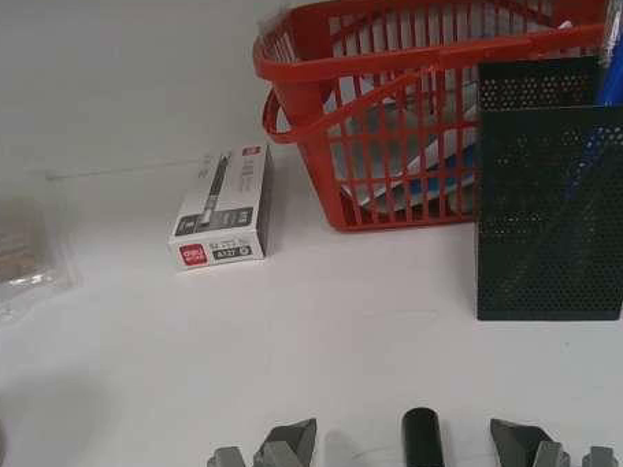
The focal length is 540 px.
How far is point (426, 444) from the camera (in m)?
0.208
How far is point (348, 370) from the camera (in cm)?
26.6
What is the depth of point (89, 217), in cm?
43.4
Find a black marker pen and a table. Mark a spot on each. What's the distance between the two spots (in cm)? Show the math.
Black marker pen: pixel (421, 441), depth ~ 21.0 cm
Table: pixel (152, 393), depth ~ 26.8 cm
Gap in the image plane ~ 13.0 cm
Depth gap = 26.8 - 21.0 = 5.8 cm
Total distance = sqrt(gap in the image plane**2 + depth gap**2) = sqrt(13.0**2 + 5.8**2) = 14.2 cm
